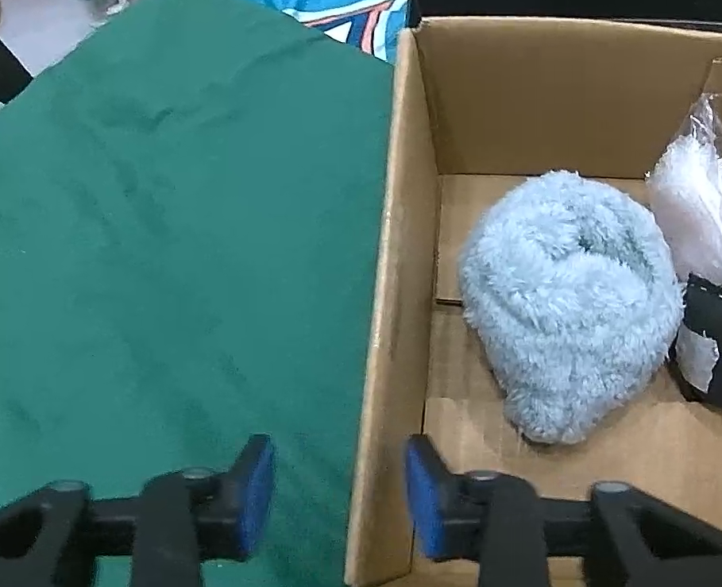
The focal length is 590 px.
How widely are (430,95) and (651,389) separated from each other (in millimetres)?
141

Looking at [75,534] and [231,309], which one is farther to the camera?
[231,309]

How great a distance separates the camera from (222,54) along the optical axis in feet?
1.169

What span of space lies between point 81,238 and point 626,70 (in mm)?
293

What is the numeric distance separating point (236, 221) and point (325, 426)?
0.389ft

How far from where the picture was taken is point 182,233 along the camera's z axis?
0.989ft

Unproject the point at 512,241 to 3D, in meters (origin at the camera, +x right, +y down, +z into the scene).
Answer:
(0.045, -0.016, 0.173)

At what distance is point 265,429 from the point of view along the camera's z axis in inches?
9.68

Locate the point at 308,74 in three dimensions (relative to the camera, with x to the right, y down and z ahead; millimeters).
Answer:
(-30, -128, 330)

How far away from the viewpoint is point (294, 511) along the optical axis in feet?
0.745

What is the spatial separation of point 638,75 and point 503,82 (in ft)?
0.170

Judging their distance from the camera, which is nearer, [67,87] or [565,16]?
[565,16]

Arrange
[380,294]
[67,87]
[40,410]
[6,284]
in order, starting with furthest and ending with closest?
[67,87] > [6,284] > [40,410] > [380,294]

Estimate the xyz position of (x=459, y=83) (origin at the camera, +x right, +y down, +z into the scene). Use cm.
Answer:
(3.8, -8.0, 21.4)

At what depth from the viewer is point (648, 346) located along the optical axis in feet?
0.543

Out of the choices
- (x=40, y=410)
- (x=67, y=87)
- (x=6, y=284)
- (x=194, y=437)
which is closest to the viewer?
(x=194, y=437)

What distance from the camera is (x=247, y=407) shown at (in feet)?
0.827

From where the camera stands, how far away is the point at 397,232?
0.162 m

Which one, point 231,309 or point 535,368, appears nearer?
point 535,368

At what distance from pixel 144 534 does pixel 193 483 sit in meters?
0.021

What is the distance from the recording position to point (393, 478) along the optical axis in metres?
0.156

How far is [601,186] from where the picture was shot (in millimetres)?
186

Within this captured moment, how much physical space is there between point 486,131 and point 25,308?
0.267 metres
